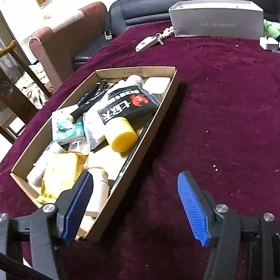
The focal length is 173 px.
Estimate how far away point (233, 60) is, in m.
0.33
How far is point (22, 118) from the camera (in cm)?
79.9
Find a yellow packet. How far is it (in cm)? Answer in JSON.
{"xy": [62, 174], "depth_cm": 20.5}
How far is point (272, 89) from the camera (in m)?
0.24
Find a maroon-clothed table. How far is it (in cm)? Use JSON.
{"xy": [268, 121], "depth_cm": 20.6}
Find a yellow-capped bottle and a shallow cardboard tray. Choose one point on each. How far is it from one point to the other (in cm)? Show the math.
Yellow-capped bottle: at (119, 134), depth ≈ 22.7 cm
Shallow cardboard tray: at (165, 105), depth ≈ 26.6 cm
Offset across the image ≈ 8.2 cm
Depth offset = 26.6 − 22.7 = 3.9 cm
Straight-line distance = √(offset across the image² + depth offset²) = √(8.2² + 3.9²) = 9.1 cm
